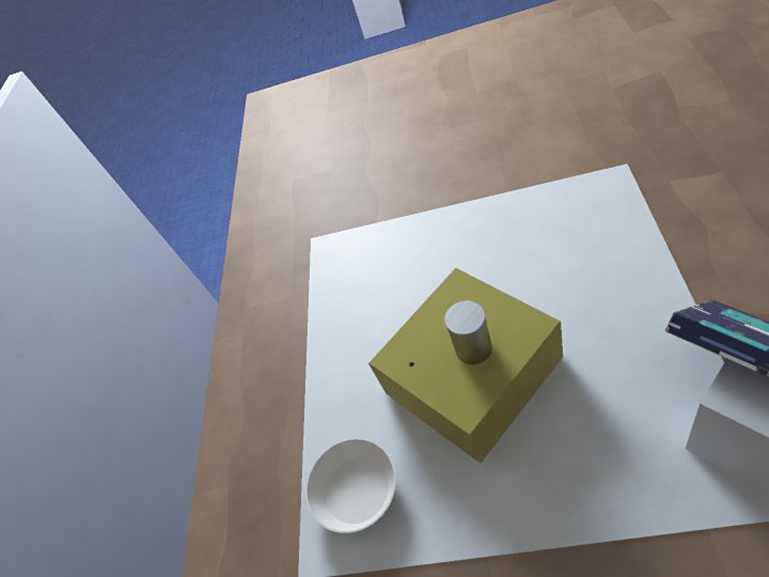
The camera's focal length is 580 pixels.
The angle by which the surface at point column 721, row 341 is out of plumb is 47 degrees.
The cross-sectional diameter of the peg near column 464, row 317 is 3 cm.
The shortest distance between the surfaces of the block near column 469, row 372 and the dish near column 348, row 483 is 4 cm.
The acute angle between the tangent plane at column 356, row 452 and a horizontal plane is 52 degrees.
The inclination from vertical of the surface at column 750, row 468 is 0 degrees.
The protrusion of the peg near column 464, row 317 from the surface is 4 cm.
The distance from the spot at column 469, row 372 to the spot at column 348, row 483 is 12 cm.
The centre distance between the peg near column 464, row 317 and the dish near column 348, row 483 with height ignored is 13 cm.
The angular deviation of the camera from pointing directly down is 41 degrees.
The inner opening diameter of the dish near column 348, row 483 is 7 cm.
